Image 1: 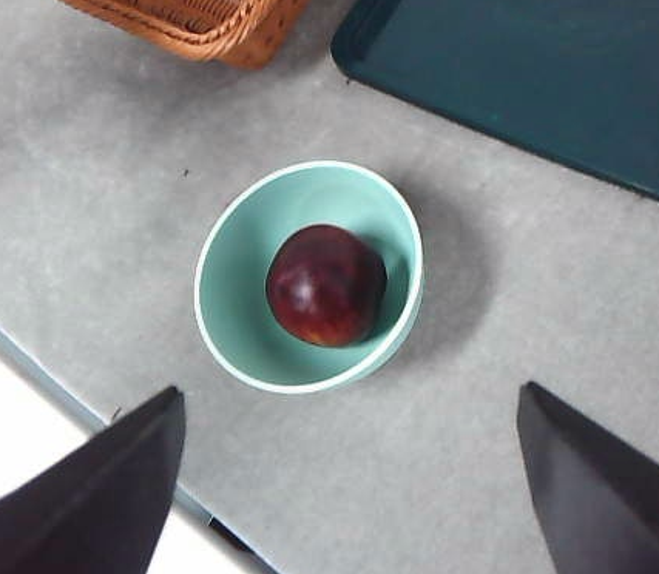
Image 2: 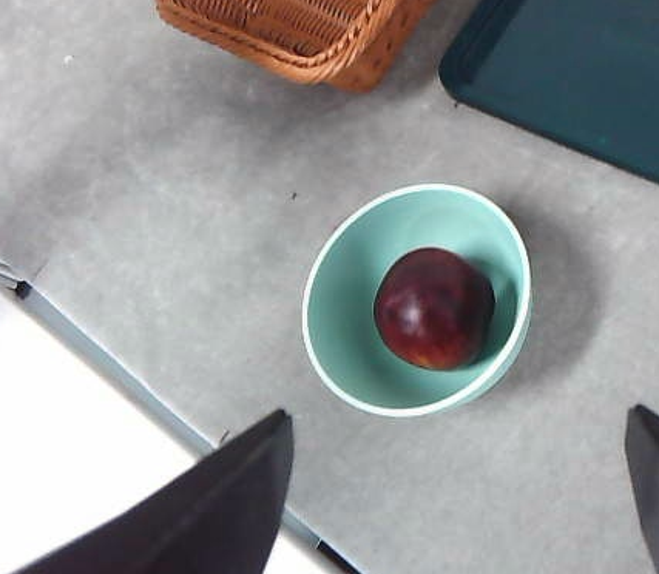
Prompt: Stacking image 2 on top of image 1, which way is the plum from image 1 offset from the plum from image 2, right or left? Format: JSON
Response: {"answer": "left"}

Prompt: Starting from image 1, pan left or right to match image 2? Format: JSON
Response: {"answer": "left"}

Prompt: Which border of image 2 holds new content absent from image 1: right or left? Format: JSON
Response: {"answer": "left"}

